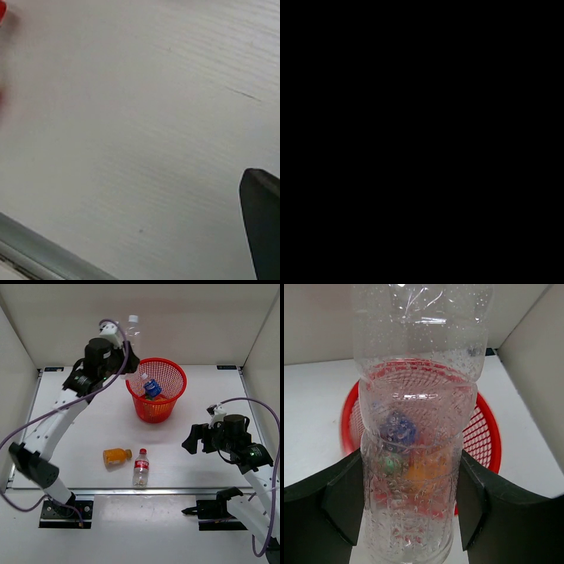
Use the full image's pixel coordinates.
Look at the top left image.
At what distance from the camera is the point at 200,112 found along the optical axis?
1.039 feet

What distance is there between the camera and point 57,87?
351 mm

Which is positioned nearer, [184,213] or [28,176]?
[184,213]

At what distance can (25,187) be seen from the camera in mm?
364

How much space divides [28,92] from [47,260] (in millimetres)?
131

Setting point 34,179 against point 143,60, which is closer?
point 143,60

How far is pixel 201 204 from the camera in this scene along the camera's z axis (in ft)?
1.05

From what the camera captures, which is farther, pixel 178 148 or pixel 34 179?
pixel 34 179

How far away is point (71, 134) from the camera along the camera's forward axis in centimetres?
34.8

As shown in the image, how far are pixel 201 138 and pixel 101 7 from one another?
0.12 metres

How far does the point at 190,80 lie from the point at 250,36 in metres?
0.05

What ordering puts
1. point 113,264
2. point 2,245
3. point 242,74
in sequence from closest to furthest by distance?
1. point 242,74
2. point 113,264
3. point 2,245

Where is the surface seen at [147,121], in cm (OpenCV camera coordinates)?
(0.5, -1.4, 32.9)

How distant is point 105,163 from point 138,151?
27mm

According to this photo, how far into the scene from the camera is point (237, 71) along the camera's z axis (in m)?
0.31

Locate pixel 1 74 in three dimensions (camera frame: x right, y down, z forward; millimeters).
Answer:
(-111, -52, 367)

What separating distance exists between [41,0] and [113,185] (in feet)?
0.50

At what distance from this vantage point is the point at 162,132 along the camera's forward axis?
0.33 m

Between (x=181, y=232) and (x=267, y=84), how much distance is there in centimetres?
11.5

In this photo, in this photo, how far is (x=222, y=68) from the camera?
0.31 m

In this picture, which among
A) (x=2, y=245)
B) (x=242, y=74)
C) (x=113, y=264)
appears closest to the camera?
(x=242, y=74)

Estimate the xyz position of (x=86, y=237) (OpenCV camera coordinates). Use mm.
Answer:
(-40, 73, 348)

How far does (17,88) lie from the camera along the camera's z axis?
0.36m
